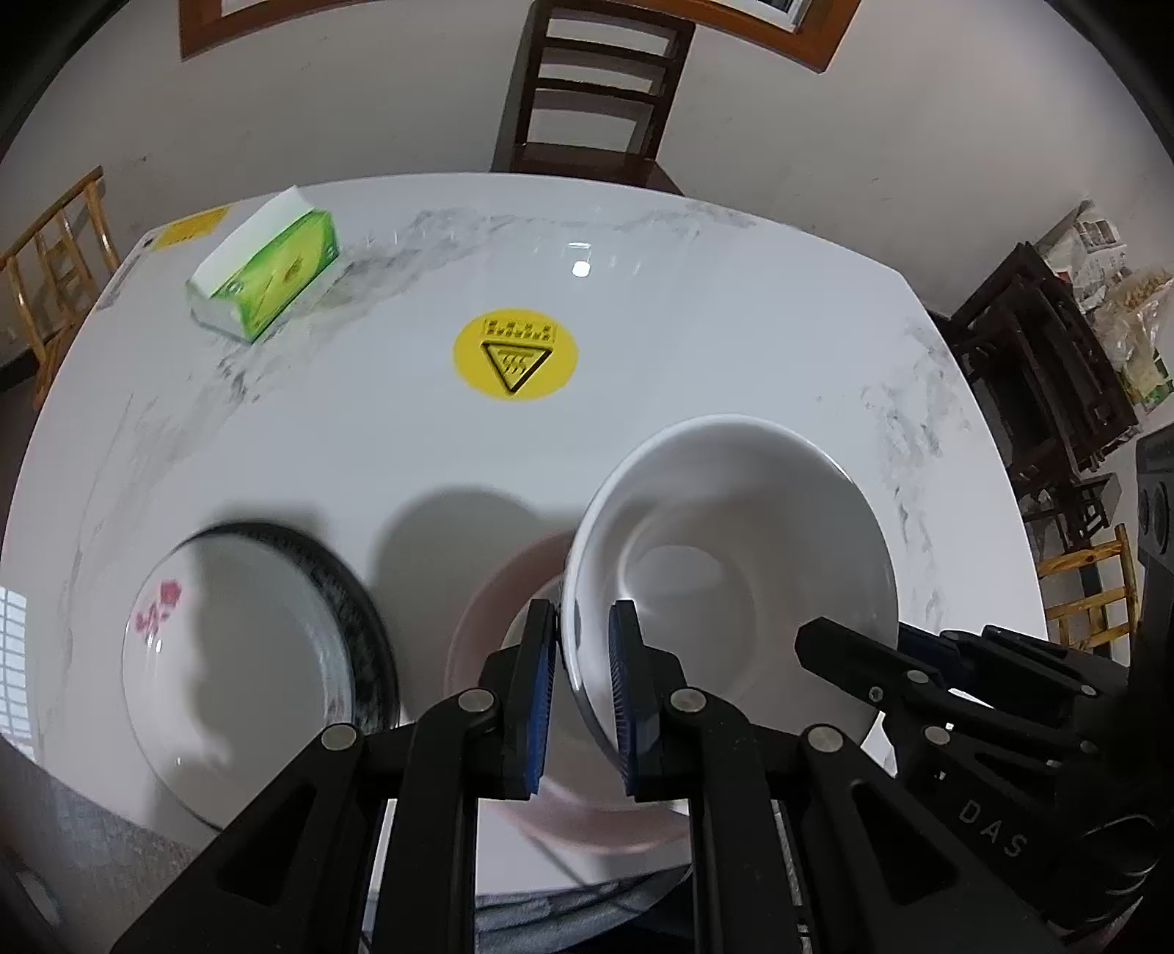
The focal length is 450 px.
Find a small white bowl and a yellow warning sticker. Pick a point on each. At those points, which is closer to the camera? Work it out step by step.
Small white bowl: pixel (735, 534), depth ≈ 16.5 cm
Yellow warning sticker: pixel (511, 352), depth ≈ 34.3 cm
Comparison: 16.5 < 34.3
Closer to the camera: small white bowl
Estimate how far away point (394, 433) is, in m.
0.296
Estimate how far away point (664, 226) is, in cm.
47.1
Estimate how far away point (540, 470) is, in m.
0.306
